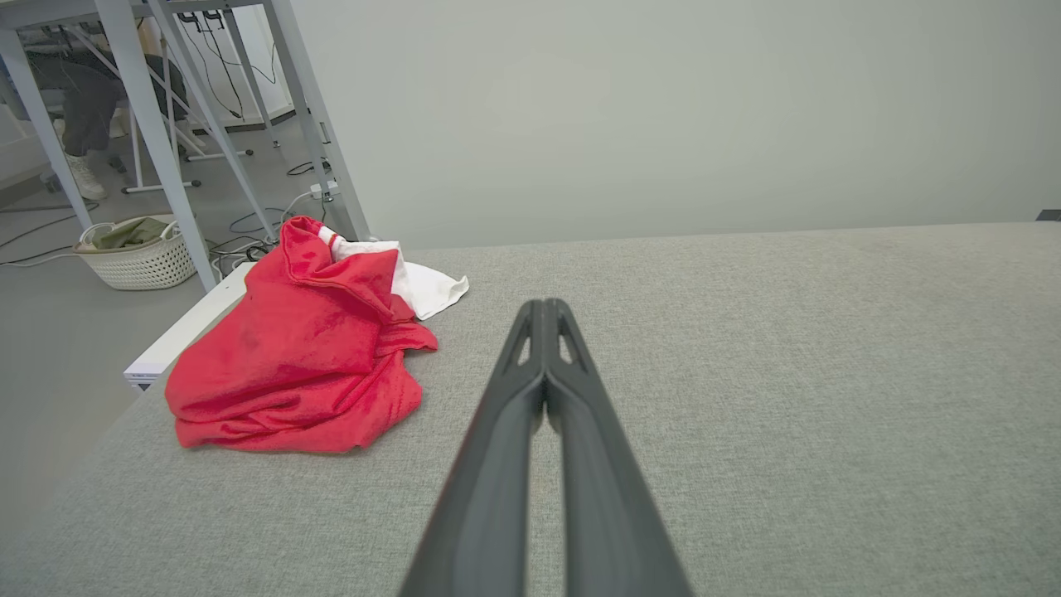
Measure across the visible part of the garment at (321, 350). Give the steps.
True size ≈ 16.7 cm
Edges: (245, 448), (397, 256)
Size in the image = √((397 − 245)² + (448 − 256)²) = 245 px
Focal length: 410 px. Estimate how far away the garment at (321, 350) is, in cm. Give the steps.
Depth = focal length × true size / size in the image = 410 × 16.7 / 245 = 27.9 cm
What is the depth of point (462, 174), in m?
0.670
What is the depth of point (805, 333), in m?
0.306
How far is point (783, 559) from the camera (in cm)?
19.3
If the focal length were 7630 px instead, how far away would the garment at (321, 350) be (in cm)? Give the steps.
Depth = focal length × true size / size in the image = 7630 × 16.7 / 245 = 520.1 cm
